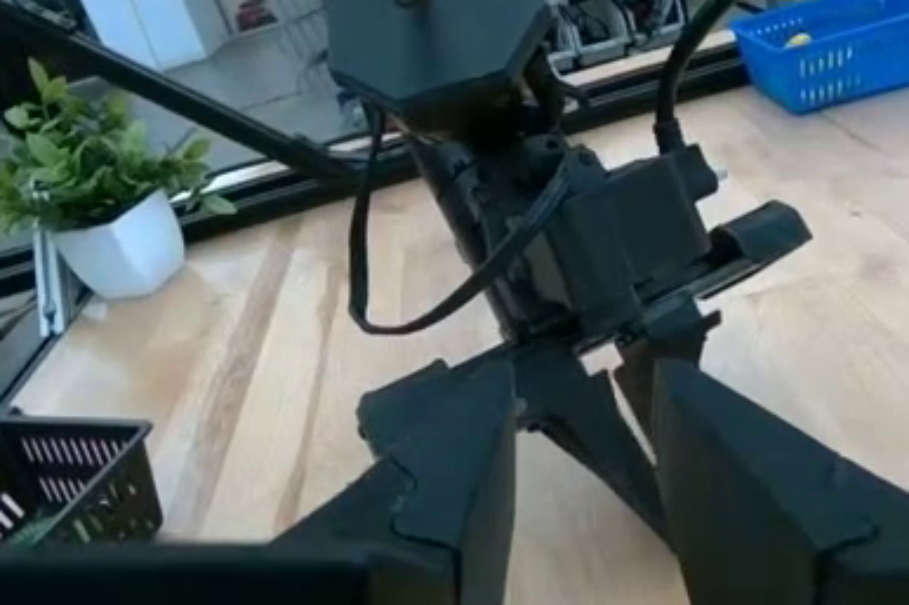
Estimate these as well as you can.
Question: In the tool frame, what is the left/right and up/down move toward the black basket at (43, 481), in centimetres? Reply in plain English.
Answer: The alignment correction needed for the black basket at (43, 481) in the gripper's own frame is 24.3 cm to the left and 18.2 cm down.

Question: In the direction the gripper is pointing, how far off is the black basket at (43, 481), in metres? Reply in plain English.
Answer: The fingertips would draw level with the black basket at (43, 481) after a forward move of 0.221 m.

